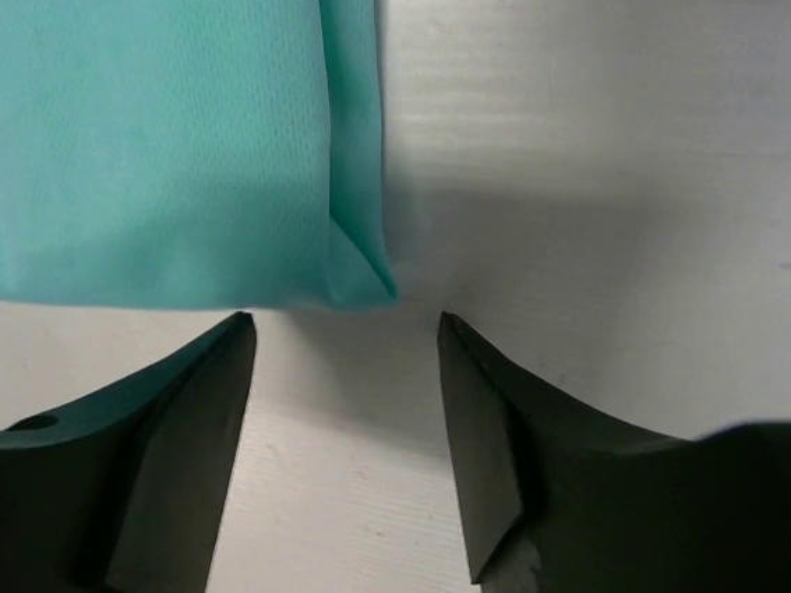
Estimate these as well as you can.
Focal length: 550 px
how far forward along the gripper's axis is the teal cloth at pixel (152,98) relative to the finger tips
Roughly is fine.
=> About 3 centimetres
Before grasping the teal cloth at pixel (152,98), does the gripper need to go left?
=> Yes
